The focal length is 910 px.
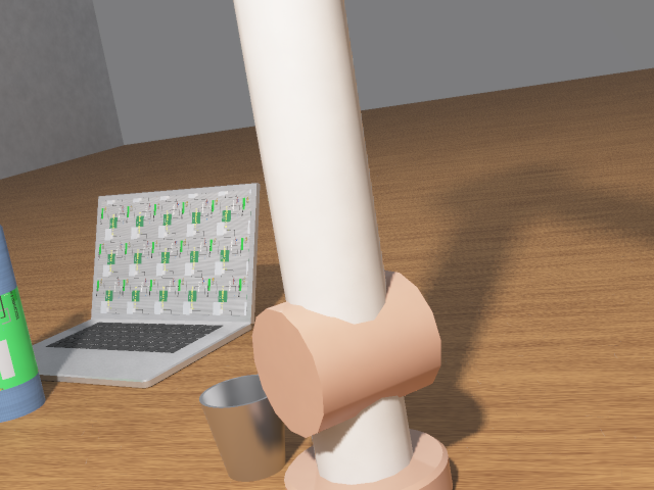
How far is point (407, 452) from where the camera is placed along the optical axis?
0.747 m

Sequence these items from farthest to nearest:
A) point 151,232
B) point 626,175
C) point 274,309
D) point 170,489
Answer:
point 626,175 > point 151,232 > point 170,489 > point 274,309

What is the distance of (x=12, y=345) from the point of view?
1.124 metres

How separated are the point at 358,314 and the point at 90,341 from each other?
778 mm

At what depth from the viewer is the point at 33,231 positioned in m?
2.771

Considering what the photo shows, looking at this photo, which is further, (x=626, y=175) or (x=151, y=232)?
(x=626, y=175)

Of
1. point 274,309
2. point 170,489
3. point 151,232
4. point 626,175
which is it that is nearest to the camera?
point 274,309

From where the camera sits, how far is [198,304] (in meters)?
1.389

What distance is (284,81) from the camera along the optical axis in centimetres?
66.1

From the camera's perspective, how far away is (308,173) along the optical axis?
2.214ft

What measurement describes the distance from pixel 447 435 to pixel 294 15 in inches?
17.11

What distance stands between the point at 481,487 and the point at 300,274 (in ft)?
0.799

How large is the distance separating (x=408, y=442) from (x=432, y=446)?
0.032 m

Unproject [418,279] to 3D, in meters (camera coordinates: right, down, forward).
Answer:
(0.146, 0.055, 1.453)

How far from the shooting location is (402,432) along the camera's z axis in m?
0.741

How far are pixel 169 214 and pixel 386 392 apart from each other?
800mm

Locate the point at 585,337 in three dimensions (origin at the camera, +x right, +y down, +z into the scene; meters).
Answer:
(0.303, 0.109, 1.067)

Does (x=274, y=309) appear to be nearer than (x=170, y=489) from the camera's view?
Yes

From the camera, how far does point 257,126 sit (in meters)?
0.699

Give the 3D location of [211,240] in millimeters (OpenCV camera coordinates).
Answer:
(-177, -7, 1389)

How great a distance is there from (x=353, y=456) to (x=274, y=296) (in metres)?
0.787

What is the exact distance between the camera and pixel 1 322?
1.112 metres
